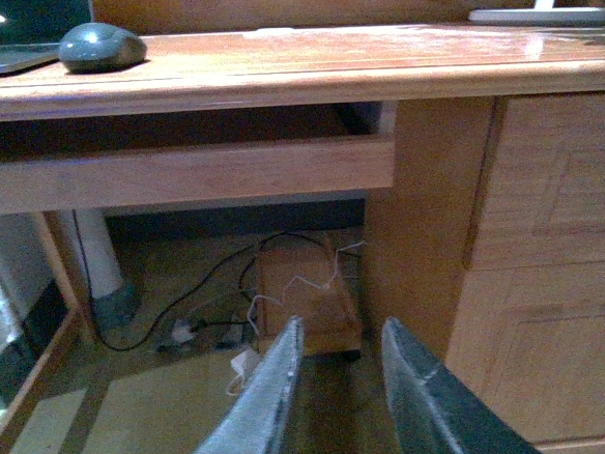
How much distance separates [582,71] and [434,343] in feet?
1.292

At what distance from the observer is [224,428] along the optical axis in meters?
0.064

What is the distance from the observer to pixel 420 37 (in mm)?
563

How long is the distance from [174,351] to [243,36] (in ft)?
2.548

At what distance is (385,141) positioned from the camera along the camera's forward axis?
0.366m

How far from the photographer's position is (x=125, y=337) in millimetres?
1110

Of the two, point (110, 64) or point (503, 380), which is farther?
point (503, 380)

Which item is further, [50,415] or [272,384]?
[50,415]

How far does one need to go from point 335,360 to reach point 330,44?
2.391 feet

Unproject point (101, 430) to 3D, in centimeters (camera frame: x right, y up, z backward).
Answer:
(-43.5, -44.0, -87.1)

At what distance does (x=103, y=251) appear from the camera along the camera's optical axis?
41.86 inches

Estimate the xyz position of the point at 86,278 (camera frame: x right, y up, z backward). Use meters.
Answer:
(-0.565, -0.134, -1.072)

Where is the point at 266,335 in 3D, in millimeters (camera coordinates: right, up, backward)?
(-89, -269, -1016)

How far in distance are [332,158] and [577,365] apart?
0.502 meters

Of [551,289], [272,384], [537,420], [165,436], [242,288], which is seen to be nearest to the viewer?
[272,384]

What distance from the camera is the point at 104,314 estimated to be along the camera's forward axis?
112.5 centimetres

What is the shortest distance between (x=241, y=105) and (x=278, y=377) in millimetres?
309

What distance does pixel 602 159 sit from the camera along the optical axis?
413 millimetres

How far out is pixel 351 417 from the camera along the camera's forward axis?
870mm

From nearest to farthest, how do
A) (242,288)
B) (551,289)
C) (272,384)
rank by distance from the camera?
1. (272,384)
2. (551,289)
3. (242,288)

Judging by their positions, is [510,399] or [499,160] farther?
[510,399]

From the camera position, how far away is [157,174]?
0.352 metres

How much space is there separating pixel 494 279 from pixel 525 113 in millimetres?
196
